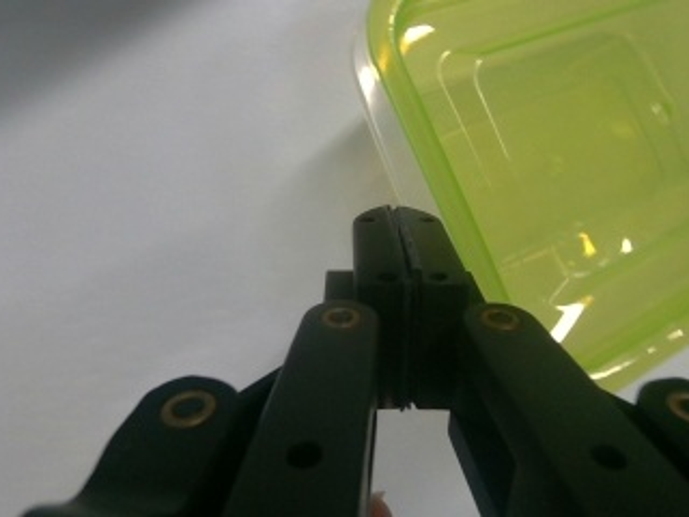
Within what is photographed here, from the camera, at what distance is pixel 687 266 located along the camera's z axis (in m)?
0.17

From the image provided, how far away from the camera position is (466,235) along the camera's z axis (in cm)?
15.1

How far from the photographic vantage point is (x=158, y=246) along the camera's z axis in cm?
13.3

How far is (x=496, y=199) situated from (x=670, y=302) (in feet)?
0.26

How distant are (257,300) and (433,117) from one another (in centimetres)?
8.5

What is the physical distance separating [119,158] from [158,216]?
20 mm

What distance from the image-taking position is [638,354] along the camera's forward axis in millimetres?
162

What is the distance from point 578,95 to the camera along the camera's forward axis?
172mm

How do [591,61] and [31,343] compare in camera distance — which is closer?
[31,343]

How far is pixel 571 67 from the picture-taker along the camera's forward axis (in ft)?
0.57

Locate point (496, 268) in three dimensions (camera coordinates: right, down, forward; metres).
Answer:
(0.051, 0.003, 0.155)

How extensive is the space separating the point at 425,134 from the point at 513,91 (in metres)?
0.04

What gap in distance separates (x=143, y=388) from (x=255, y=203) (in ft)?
0.20

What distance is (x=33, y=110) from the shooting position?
5.14 inches

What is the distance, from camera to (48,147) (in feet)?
0.43

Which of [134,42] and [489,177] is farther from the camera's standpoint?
[489,177]

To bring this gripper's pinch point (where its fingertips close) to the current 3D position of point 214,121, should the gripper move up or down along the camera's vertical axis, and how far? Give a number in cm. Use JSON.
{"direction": "up", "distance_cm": 3.6}

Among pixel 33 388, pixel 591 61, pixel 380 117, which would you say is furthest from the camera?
pixel 591 61

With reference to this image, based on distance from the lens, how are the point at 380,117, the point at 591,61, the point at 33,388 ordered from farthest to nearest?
the point at 591,61
the point at 380,117
the point at 33,388

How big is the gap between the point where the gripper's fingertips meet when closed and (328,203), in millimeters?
43

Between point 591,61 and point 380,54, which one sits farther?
point 591,61

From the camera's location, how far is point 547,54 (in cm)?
17.1

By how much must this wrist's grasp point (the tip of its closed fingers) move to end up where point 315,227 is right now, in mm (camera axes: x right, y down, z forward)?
(-18, -5, 37)

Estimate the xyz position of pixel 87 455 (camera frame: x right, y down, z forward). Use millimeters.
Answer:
(-66, 50, 121)

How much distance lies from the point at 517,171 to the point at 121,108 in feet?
0.42

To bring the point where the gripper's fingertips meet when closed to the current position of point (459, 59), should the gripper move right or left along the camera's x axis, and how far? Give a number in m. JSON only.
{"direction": "right", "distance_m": 0.032}

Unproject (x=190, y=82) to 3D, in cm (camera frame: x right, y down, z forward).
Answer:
(-4.6, -5.3, 14.2)
